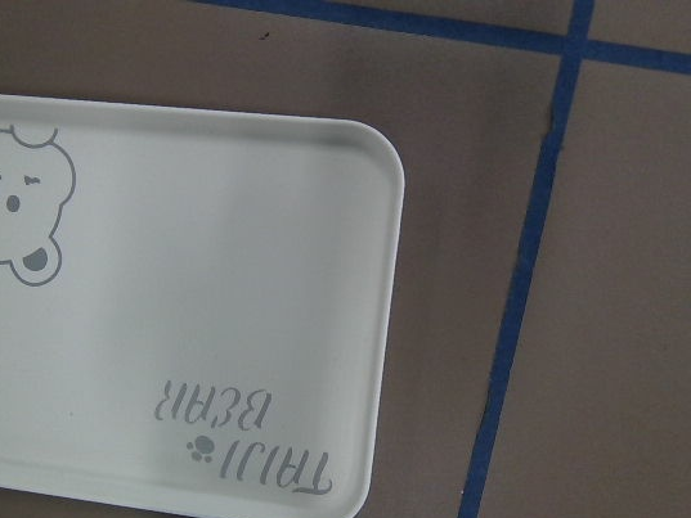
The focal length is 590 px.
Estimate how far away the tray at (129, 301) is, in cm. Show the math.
True size ≈ 22.4 cm
Opposite edges: (109, 503), (139, 105)
Size in the image = √((139 - 109)² + (503 - 105)²) = 399 px
Distance = focal length · true size / size in the image = 590 · 22.4 / 399 = 33.1 cm
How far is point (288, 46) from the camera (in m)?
0.320
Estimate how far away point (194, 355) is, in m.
0.336
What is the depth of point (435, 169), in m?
0.315
